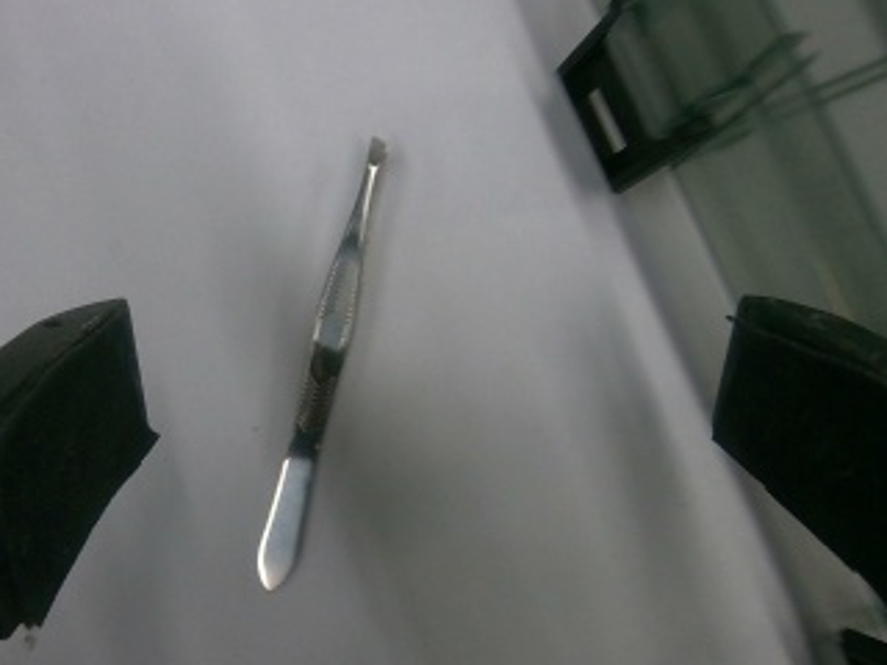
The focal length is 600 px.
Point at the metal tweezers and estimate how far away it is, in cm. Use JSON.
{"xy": [328, 364], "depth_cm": 12.0}
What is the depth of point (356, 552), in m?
0.12
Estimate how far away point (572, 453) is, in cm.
11.7
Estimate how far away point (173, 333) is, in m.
0.12
